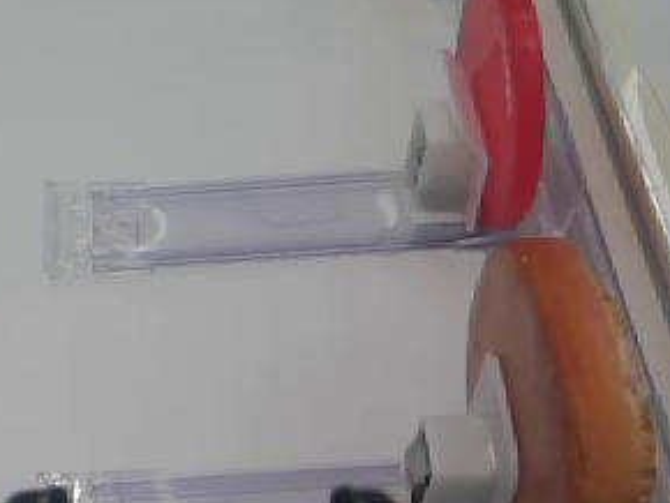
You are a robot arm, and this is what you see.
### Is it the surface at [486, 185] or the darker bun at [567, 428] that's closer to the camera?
The darker bun at [567, 428]

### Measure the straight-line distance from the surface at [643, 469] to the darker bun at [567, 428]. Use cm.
1.7 cm

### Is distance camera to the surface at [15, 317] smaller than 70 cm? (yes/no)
Yes

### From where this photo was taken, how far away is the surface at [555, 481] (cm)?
26.1 cm

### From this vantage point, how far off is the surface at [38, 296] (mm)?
388 mm

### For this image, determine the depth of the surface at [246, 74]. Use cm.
45.5 cm

